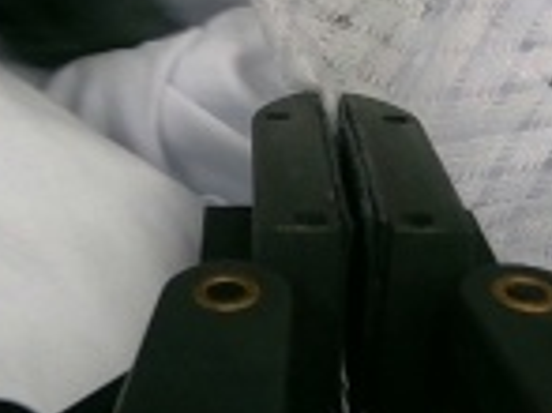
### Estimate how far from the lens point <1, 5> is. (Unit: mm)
around 169 mm

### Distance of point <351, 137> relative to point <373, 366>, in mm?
around 32 mm

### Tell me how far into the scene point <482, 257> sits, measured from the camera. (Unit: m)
around 0.084 m

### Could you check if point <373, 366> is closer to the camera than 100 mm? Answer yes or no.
yes

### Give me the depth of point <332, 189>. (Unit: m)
around 0.090 m

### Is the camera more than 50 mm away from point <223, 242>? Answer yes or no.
yes

